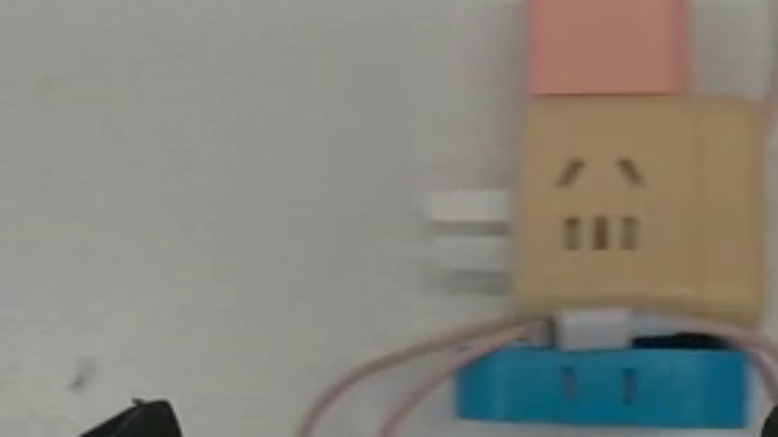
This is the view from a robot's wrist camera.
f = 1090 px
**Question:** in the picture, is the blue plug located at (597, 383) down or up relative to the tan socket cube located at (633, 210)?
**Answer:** down

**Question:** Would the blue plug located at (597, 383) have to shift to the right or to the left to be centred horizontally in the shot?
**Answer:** left

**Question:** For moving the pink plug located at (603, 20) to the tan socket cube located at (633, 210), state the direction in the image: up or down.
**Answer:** down

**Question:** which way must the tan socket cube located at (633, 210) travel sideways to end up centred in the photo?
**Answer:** left

